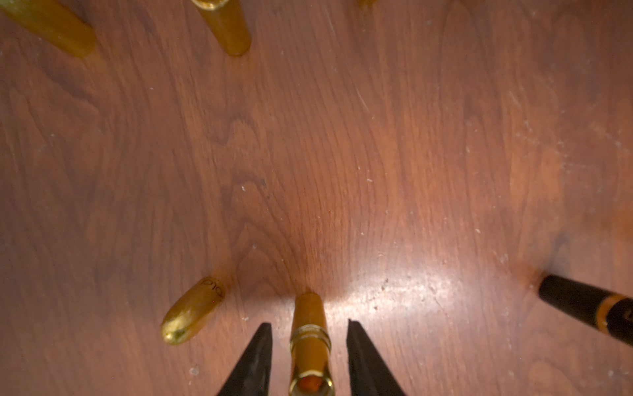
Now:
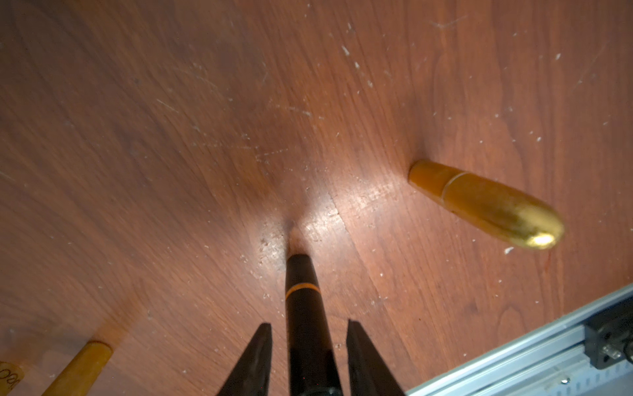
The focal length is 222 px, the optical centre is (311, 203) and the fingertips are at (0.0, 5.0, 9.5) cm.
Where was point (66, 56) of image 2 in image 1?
[465, 42]
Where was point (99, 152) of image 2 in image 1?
[443, 113]
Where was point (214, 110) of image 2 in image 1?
[547, 115]
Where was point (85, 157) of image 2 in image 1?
[431, 113]
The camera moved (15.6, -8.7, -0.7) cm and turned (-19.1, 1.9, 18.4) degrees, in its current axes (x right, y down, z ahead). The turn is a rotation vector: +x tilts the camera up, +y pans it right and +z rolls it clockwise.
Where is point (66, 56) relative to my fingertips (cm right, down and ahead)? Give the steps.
In image 1: (465, 42)
Lens distortion: small
Corrected for the turn = (465, 42) rotated by (19.1, -1.9, -18.4) degrees = (424, -176)
Shift in x = 424 - 66 = 358 px
Pixels from centre = 424 - 311 = 113 px
Depth = (focal length * move right - pixels from centre * move ahead) / shift = (222 * 15.6 - 113 * (-0.7)) / 358 = (3463.2 - (-79.1)) / 358 = 3542.3 / 358 = 9.9 cm
Right of the camera: about -10.9 cm
Down from the camera: about -6.2 cm
From the fingertips = (right, down, depth) - fingertips = (-10.9, -6.2, 9.9) - (0.0, 5.0, 9.5) = (-10.9, -11.2, 0.4) cm
If I closed now, would that point be between the fingertips? no
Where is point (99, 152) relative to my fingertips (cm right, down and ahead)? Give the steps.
In image 1: (443, 113)
Lens distortion: small
Corrected for the turn = (443, 113) rotated by (19.1, -1.9, -18.4) degrees = (410, -37)
Shift in x = 410 - 99 = 311 px
Pixels from centre = 410 - 311 = 99 px
Depth = (focal length * move right - pixels from centre * move ahead) / shift = (222 * 15.6 - 99 * (-0.7)) / 311 = (3463.2 - (-69.3)) / 311 = 3532.5 / 311 = 11.4 cm
Right of the camera = (x - centre x) * depth / focal length = (99 - 311) * 11.4 / 222 = -10.9 cm
Down from the camera = (y - centre y) * depth / focal length = (152 - 203) * 11.4 / 222 = -2.6 cm
From the fingertips = (right, down, depth) - fingertips = (-10.9, -2.6, 11.4) - (0.0, 5.0, 9.5) = (-10.9, -7.6, 1.9) cm
If I closed now, would that point be between the fingertips? no
